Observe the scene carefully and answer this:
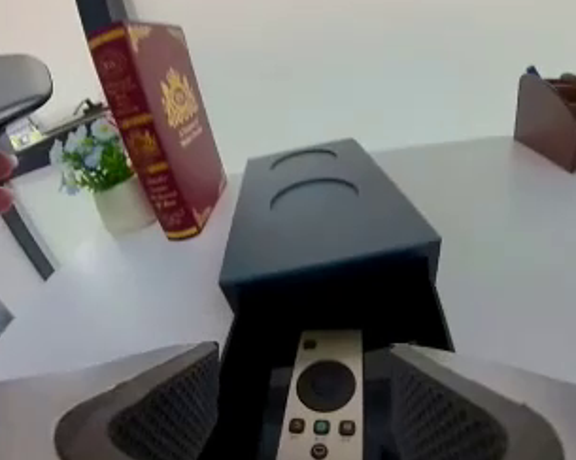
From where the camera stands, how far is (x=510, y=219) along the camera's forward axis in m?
0.263

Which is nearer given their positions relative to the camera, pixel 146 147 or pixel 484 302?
pixel 484 302

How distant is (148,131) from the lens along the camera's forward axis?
0.931 feet

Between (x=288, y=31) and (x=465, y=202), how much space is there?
2.098ft

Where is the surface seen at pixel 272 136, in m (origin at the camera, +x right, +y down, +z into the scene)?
(-0.046, -0.279, 0.821)

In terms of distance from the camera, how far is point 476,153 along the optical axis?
410 mm

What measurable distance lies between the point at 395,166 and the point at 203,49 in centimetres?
63.0

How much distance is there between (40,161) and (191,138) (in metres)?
0.935

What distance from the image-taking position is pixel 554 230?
0.755 ft

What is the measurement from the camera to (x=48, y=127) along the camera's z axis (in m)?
1.079

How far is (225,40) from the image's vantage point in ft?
2.208

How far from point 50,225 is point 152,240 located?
1149 mm

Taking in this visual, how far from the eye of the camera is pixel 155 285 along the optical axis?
0.996ft

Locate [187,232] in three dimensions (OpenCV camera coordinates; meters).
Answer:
(-0.130, 0.005, 0.361)

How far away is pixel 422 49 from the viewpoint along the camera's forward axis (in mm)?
645

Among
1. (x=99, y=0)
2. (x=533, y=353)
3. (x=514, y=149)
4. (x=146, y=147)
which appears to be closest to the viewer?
(x=533, y=353)

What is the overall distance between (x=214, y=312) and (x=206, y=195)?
7.83 inches

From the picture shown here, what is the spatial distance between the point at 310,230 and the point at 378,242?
5.1cm

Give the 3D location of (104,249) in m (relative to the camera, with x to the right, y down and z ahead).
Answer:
(-0.278, 0.033, 0.395)

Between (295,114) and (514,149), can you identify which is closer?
(514,149)

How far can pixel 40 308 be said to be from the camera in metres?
0.304

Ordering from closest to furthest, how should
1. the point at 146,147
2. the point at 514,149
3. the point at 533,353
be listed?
the point at 533,353 < the point at 146,147 < the point at 514,149

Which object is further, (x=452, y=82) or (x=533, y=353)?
(x=452, y=82)
